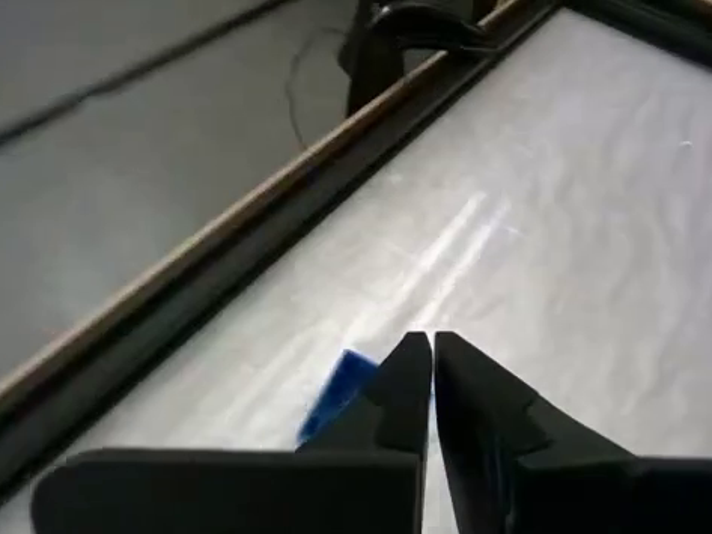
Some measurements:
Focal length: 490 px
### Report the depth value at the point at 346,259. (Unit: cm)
21.1 cm.

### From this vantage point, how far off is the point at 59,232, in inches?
46.9 in.

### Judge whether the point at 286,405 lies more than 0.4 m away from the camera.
No.

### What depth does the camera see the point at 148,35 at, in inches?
67.2 in.

